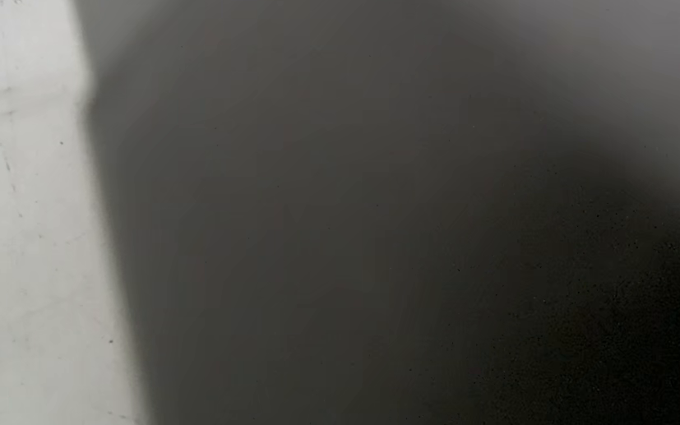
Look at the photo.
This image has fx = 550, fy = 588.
pixel (43,300) vs pixel (82,20) nearer = Pixel (43,300).
lens-to-pixel (55,62) distance = 0.182 metres.
pixel (9,99) distance from viewpoint = 0.172 metres.
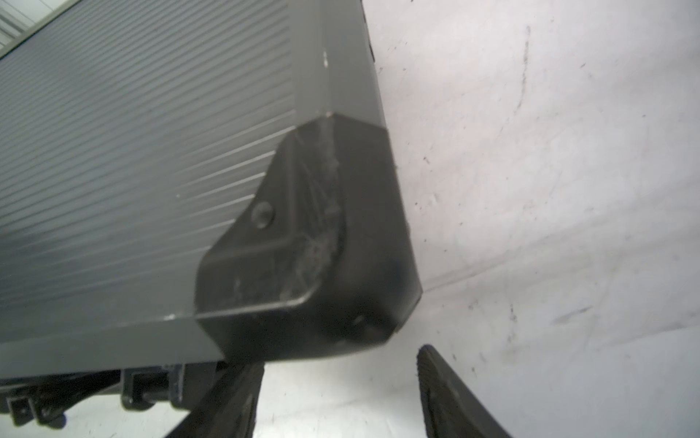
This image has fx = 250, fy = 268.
pixel (581,379) vs pixel (455,414) nearer = Pixel (455,414).
lens-to-pixel (527,77) distance = 0.152 metres.
pixel (277,367) distance from viewpoint = 0.147 metres.
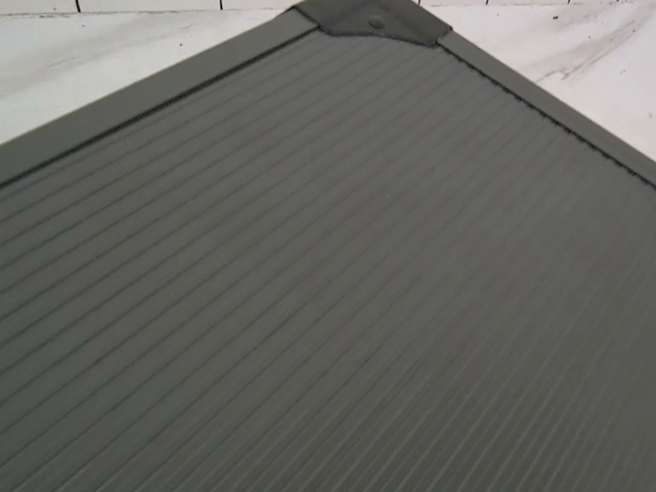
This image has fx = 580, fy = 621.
pixel (78,316) vs pixel (284,78) nearer = Pixel (78,316).
lens-to-pixel (19,265) distance = 0.126 metres.
pixel (269,437) distance from viewpoint = 0.108 metres.
